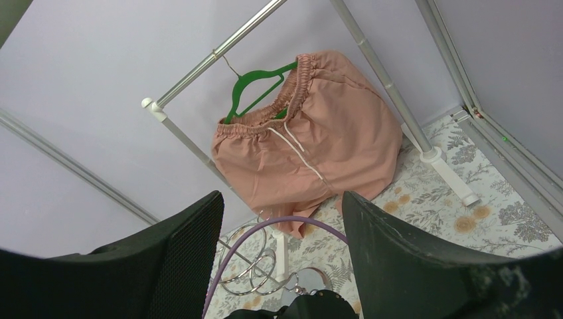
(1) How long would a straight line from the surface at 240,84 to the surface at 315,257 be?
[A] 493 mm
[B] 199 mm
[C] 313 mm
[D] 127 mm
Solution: [A] 493 mm
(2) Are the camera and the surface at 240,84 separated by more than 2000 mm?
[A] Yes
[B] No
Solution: [B] No
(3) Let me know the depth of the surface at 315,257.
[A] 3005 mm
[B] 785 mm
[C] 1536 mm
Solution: [B] 785 mm
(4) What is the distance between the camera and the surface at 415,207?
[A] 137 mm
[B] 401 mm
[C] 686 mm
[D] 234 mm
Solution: [C] 686 mm
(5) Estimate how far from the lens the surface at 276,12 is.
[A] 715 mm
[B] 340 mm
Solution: [A] 715 mm
